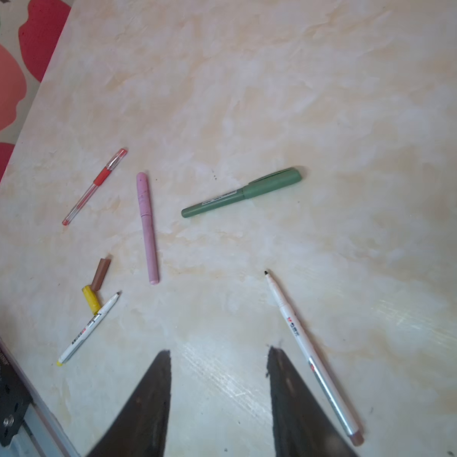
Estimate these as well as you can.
Question: Say whether the dark green pen near (242, 193) appears up or down from the yellow cap near (91, 300) in the image. Return JSON.
Answer: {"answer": "up"}

Question: Are the fingers to the right of the dark green pen near (242, 193)? Return JSON.
Answer: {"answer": false}

Question: which direction does the yellow cap near (91, 300) need to be dragged to reach the dark green pen near (242, 193), right or left? Return JSON.
Answer: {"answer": "right"}

Question: Moving the dark green pen near (242, 193) toward the red pen near (95, 185): is that a move to the left or to the right in this view? Return JSON.
Answer: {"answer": "left"}

Question: Would the brown cap near (101, 272) be to the right of the fingers in this picture? Return JSON.
Answer: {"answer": false}

